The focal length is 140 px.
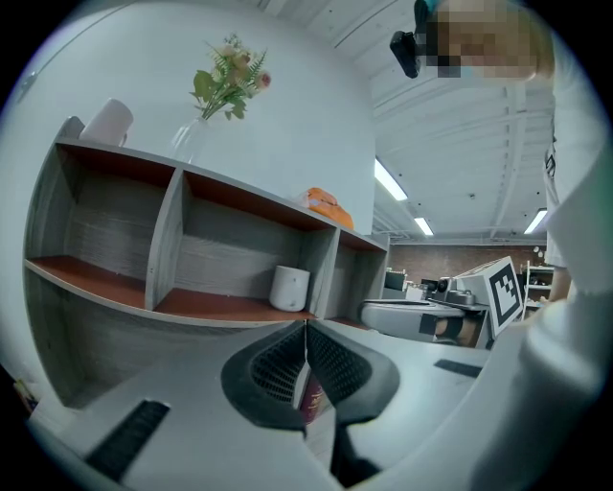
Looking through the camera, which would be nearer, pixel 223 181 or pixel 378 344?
pixel 378 344

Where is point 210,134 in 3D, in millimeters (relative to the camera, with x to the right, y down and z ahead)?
(-247, -285, 274)

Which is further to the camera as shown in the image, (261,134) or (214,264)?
(261,134)

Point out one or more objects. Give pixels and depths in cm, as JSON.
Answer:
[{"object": "cup", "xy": [290, 287], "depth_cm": 30.1}]

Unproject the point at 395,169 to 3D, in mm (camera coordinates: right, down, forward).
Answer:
(1373, -1195, 1894)

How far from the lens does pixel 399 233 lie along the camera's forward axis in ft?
12.712

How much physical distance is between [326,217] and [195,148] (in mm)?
297

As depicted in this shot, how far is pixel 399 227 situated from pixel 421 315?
4.621 m

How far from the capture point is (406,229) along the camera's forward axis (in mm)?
3754

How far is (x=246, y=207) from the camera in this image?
0.972 ft

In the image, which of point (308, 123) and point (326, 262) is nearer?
point (326, 262)

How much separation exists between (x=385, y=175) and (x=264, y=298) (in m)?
1.994

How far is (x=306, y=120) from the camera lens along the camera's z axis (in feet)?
1.431

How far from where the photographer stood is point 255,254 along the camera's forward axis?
0.350m

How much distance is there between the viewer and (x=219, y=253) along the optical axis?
0.303 metres

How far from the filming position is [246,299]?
0.318 m

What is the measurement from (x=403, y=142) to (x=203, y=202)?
218.4 centimetres

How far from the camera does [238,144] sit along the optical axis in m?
0.318
